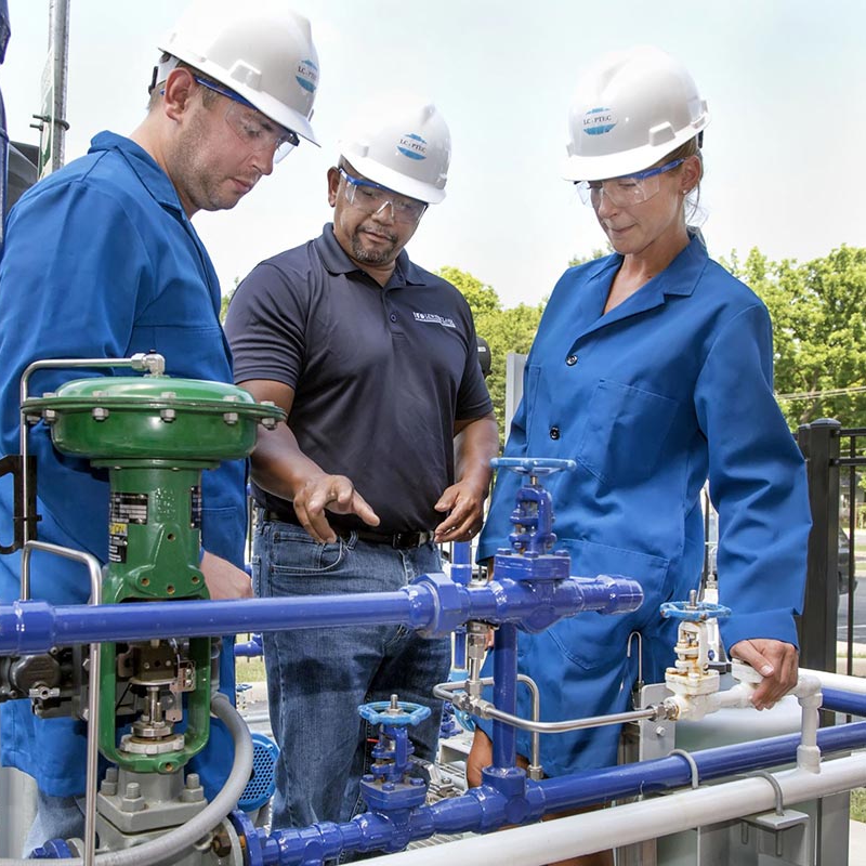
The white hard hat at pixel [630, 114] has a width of 0.2 metres.
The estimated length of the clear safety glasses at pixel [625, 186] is 0.2 metres.
